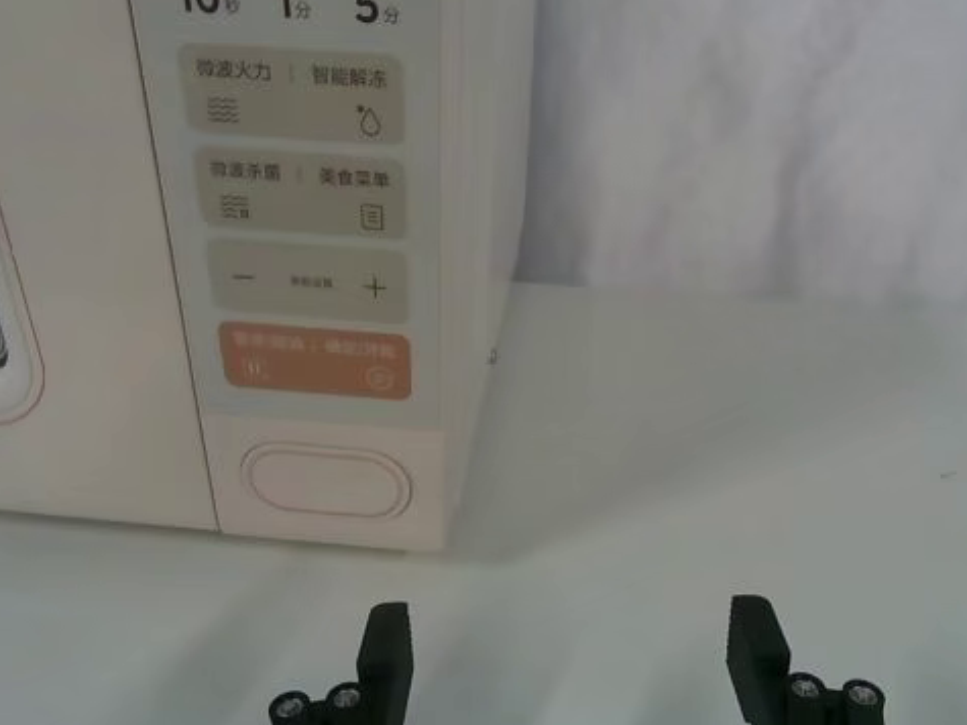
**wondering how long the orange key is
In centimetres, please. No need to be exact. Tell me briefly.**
Somewhere around 6 cm.

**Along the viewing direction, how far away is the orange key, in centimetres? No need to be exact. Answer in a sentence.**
It's 24 cm away.

